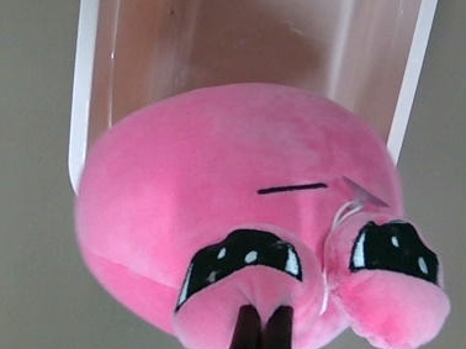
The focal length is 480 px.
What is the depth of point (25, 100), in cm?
45.8
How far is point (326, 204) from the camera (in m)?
0.209
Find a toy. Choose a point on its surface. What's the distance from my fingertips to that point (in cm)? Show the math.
Where the fingertips would meet: pixel (266, 332), depth ≈ 16.4 cm
Toy: pixel (229, 196), depth ≈ 21.3 cm
Forward = object depth - fingertip depth = 21.3 - 16.4 = 4.9 cm
Right of the fingertips ≈ -1.9 cm
Down from the fingertips ≈ -4.3 cm
Total distance = sqrt(forward^2 + right^2 + down^2) = sqrt(4.9^2 + (-1.9)^2 + (-4.3)^2) = 6.8 cm
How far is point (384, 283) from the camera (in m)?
0.176
